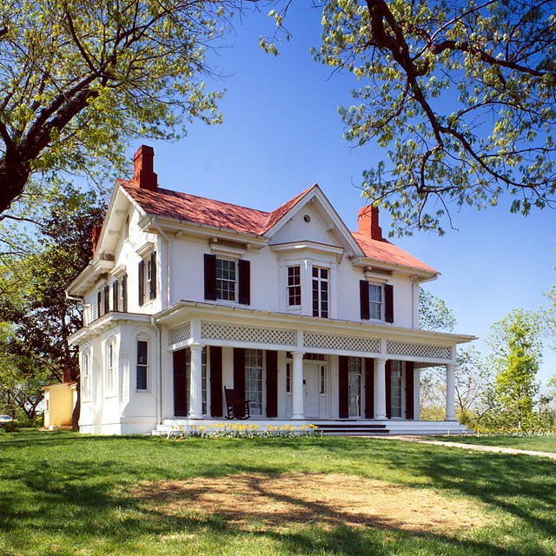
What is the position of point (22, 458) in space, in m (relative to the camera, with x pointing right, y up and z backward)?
(-4.80, -3.38, -11.49)

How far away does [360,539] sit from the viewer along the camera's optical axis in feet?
19.2

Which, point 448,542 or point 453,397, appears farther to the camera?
point 453,397

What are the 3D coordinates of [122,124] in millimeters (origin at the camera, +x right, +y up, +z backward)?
(-3463, 3425, -13680)

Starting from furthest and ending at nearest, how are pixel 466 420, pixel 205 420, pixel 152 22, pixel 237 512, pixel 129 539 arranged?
pixel 466 420 > pixel 205 420 > pixel 152 22 > pixel 237 512 > pixel 129 539

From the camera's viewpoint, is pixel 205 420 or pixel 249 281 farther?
pixel 249 281

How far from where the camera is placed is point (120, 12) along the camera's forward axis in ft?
37.0

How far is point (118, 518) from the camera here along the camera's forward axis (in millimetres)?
6547

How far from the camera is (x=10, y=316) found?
98.1ft

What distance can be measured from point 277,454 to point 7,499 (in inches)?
214

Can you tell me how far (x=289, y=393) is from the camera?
70.7ft

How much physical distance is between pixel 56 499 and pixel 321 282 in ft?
51.4

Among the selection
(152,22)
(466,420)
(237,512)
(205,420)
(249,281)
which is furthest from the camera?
(466,420)

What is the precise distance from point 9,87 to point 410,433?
1628cm

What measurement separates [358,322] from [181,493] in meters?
13.5

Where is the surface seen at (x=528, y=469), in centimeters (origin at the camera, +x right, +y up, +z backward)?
(433, -331, -1057)

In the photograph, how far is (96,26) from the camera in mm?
13164

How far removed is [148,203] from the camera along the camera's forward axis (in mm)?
19781

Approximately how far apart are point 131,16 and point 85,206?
4.44 m

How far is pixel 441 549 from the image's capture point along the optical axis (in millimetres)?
5559

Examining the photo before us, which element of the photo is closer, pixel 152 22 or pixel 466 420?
pixel 152 22

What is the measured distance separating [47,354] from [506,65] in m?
28.4

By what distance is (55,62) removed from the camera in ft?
43.0
